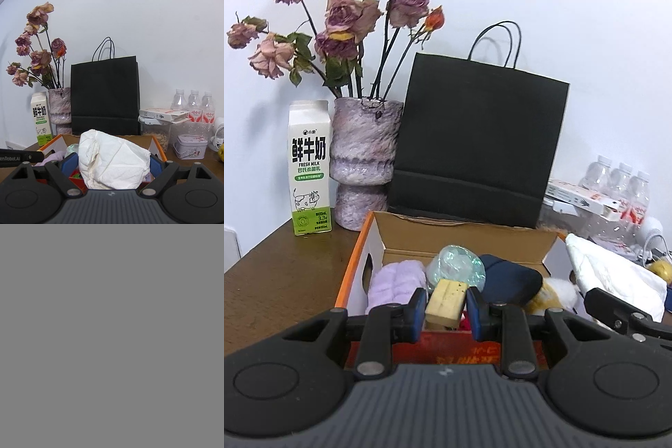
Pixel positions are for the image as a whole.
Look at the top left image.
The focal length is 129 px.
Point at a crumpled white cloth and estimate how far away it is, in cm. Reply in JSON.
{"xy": [113, 160], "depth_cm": 12.5}
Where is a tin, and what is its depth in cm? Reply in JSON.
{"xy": [191, 146], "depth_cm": 34.9}
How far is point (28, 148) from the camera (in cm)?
47.8
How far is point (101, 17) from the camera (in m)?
0.437
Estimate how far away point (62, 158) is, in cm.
30.4
